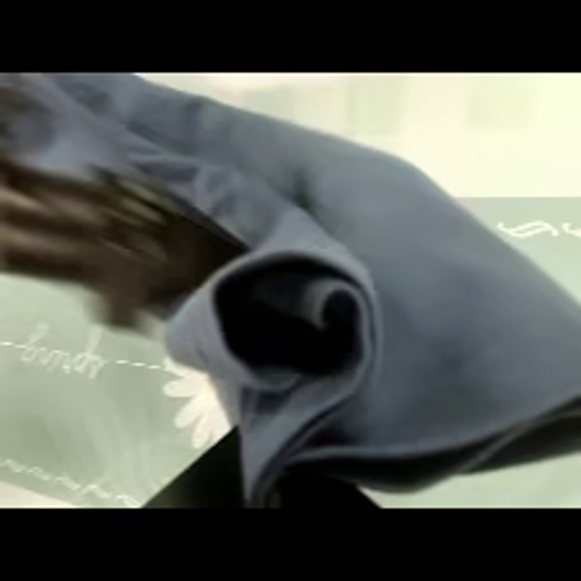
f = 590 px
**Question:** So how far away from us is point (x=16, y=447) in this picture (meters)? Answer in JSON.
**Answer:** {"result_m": 0.565}

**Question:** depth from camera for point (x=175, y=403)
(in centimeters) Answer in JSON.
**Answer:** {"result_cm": 48.3}

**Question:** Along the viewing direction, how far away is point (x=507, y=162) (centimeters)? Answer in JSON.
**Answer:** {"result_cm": 35.6}

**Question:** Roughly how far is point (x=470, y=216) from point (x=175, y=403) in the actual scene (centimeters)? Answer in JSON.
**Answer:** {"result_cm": 26.4}

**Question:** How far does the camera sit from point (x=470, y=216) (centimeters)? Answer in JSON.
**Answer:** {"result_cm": 36.6}

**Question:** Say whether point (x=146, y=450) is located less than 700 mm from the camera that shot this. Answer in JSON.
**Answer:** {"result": true}

